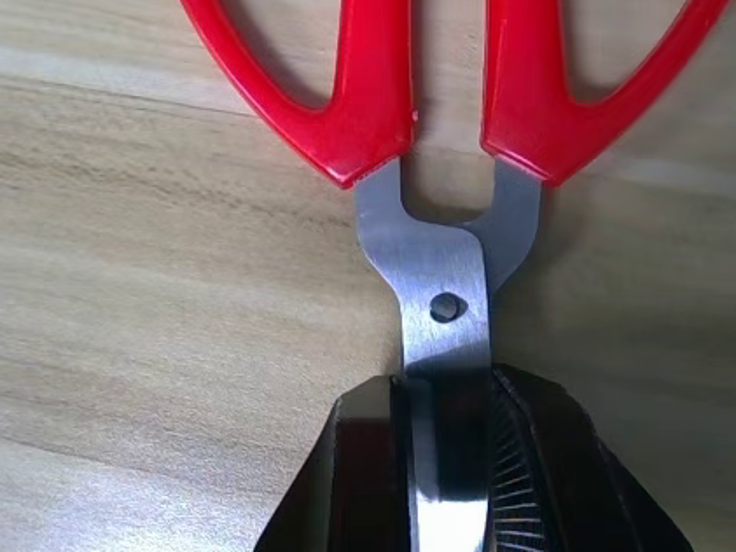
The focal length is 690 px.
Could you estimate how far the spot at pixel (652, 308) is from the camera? The range from the camera to the spot at pixel (652, 308) is 102 millimeters.
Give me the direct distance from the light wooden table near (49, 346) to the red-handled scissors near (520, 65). distance from the light wooden table near (49, 346) to the red-handled scissors near (520, 65) is roughly 84 millimeters
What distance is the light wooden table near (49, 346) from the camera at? The distance between the lens and the light wooden table near (49, 346) is 109 millimeters.
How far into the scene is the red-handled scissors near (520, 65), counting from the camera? In this image, the depth of the red-handled scissors near (520, 65) is roughly 101 millimeters.
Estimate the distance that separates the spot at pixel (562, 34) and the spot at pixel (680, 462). A string stretched from the spot at pixel (562, 34) to the spot at pixel (680, 462) would measure 67 millimeters.
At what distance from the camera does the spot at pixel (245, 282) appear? The spot at pixel (245, 282) has a depth from the camera of 107 millimeters.
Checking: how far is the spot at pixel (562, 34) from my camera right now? The spot at pixel (562, 34) has a depth from the camera of 103 millimeters.
